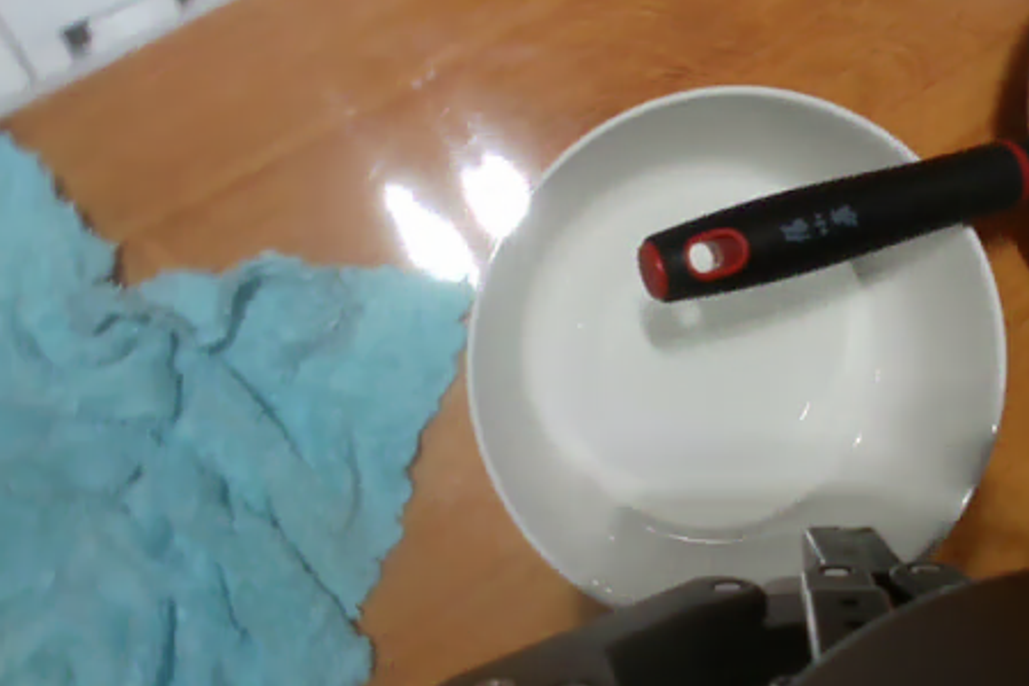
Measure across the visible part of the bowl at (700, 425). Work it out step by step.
Physical size ≈ 17.9 cm
Opposite edges: (468, 375), (996, 296)
Size in pixels = √((996 − 468)² + (375 − 296)²) = 534 px
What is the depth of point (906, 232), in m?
0.32
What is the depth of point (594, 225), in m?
0.39
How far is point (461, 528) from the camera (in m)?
0.41
